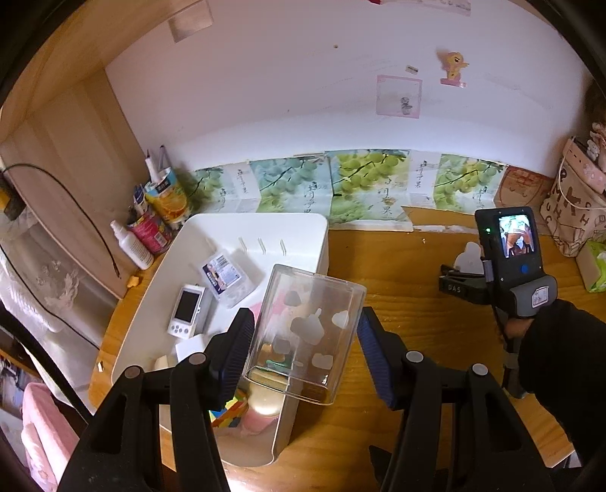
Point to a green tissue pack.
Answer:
[598,265]

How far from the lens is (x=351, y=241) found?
1.262 feet

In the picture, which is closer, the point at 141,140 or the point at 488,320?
the point at 488,320

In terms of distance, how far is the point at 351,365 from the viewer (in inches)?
10.33

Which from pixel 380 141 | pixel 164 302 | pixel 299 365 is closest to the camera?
pixel 299 365

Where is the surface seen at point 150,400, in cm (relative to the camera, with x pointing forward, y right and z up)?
(5.6, -5.3, -5.1)

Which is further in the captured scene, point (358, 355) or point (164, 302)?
point (164, 302)

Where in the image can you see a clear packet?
[226,274]

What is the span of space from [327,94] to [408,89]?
0.131 m

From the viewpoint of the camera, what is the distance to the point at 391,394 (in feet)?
0.203

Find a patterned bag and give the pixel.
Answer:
(576, 204)

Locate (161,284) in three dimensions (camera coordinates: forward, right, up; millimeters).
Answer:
(310, -219, -49)

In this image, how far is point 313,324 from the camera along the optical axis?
121 mm

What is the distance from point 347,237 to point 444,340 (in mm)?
227

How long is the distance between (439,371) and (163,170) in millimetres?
536

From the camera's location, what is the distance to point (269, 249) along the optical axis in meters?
0.394

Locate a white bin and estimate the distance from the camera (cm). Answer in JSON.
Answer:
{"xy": [303, 223], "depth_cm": 32.7}

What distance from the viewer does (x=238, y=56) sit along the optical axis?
264 mm

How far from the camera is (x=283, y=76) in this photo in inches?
11.42

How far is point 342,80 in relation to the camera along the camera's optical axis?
28.2cm

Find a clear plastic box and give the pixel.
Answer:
(305, 333)

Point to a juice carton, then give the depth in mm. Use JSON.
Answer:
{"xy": [167, 197], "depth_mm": 425}

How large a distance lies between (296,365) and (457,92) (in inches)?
16.57
